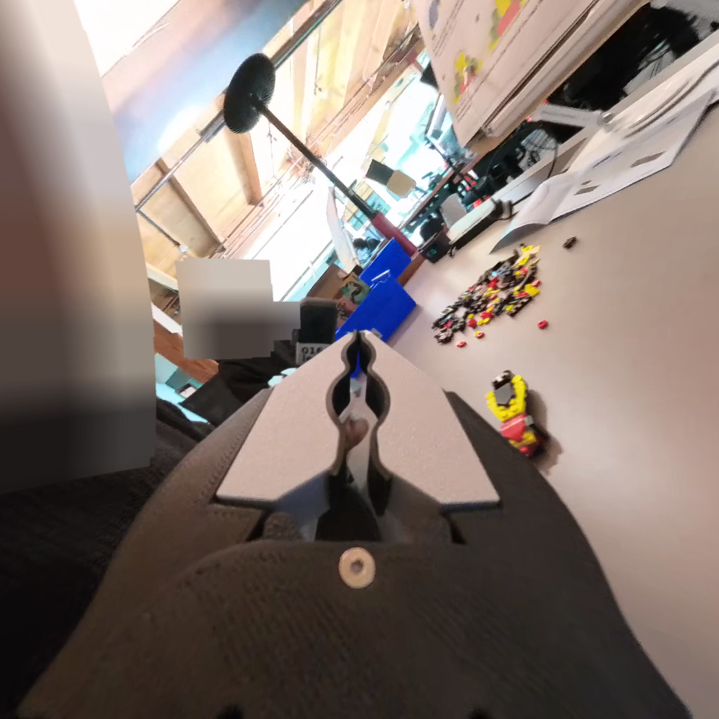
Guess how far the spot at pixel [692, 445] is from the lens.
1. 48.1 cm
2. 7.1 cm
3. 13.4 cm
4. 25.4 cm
3
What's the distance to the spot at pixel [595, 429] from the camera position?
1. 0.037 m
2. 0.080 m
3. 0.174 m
3
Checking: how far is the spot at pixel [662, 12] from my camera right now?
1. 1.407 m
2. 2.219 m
1
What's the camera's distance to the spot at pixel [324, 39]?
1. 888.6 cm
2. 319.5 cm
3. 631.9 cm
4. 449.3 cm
4
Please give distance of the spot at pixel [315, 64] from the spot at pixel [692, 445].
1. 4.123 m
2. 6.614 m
2
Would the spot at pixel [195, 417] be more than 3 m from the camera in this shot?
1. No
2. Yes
1
